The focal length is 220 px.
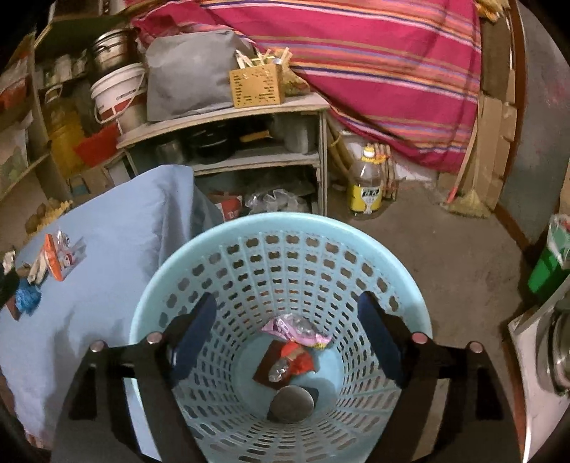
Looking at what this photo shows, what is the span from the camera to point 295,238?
0.253 m

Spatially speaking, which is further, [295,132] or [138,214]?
[295,132]

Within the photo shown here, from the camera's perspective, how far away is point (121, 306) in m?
0.181

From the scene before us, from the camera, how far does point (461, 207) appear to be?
3.143 feet

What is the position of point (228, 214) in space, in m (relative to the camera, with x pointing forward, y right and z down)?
(0.929, -0.251, -0.082)

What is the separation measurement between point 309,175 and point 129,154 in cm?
80.6

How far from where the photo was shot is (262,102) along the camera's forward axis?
0.575 m

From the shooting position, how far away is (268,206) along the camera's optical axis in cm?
89.4

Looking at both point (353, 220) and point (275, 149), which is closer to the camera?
point (275, 149)

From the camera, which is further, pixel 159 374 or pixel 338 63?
pixel 338 63

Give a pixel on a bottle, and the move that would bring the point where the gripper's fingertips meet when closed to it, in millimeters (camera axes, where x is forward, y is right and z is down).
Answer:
[367, 185], offset (769, 355, -250)

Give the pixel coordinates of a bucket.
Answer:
[117, 94]

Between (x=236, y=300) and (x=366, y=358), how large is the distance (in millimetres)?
186

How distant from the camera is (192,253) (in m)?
0.213

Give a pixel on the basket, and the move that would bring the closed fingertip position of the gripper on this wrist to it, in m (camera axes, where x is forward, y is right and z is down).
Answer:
[285, 228], offset (0.117, -0.002, -0.043)

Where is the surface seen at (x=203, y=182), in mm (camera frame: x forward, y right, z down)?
(930, -376, -235)

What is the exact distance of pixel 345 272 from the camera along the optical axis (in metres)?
0.243

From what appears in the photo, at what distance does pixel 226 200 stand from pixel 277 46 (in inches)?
28.50

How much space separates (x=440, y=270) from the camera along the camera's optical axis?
2.435 feet

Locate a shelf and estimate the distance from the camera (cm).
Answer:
(228,113), 57.2 cm

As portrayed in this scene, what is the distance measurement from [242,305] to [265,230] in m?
0.122
